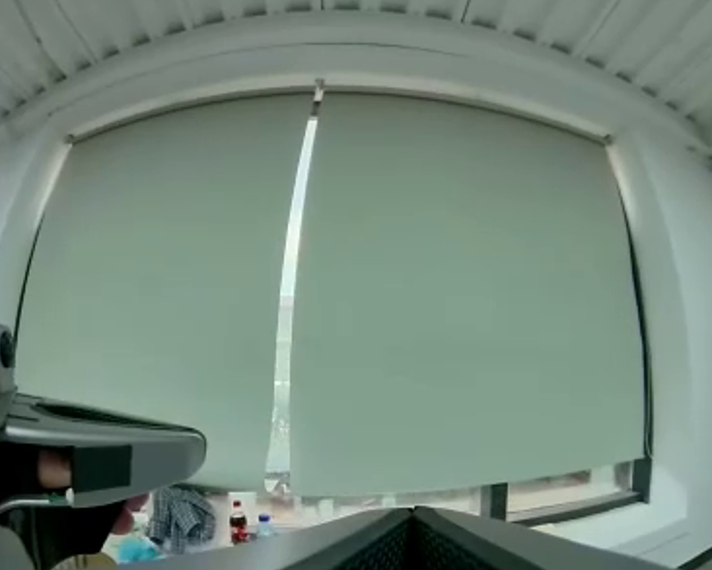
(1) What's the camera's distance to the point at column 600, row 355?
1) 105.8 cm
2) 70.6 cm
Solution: 1
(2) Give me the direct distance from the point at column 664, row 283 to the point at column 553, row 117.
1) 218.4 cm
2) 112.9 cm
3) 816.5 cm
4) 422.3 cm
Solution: 2
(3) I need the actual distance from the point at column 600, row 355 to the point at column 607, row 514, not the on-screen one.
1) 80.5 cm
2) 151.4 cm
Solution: 1
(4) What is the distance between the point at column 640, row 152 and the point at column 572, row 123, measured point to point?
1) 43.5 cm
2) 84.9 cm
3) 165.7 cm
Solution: 1
